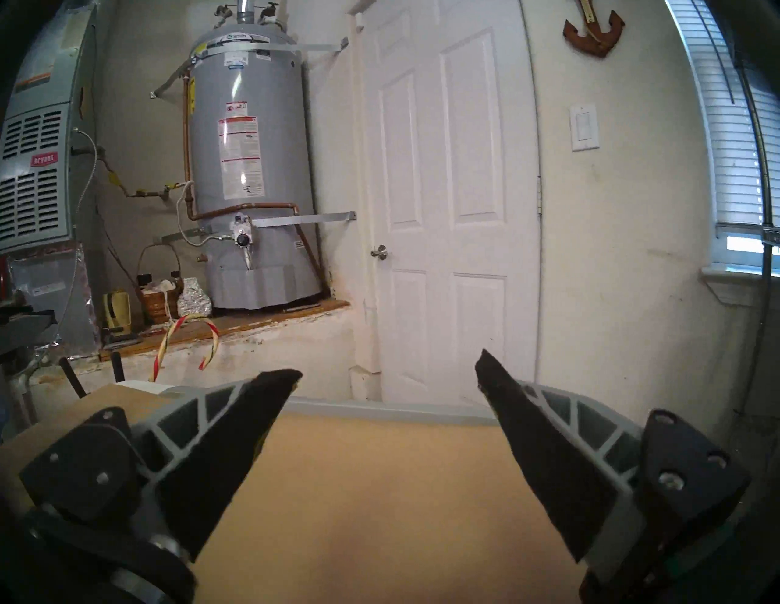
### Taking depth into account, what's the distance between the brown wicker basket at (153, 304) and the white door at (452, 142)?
A straight line from the brown wicker basket at (153, 304) to the white door at (452, 142) would be 144.3 cm long.

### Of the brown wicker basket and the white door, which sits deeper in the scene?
Of the brown wicker basket and the white door, the one sitting further away is the brown wicker basket.

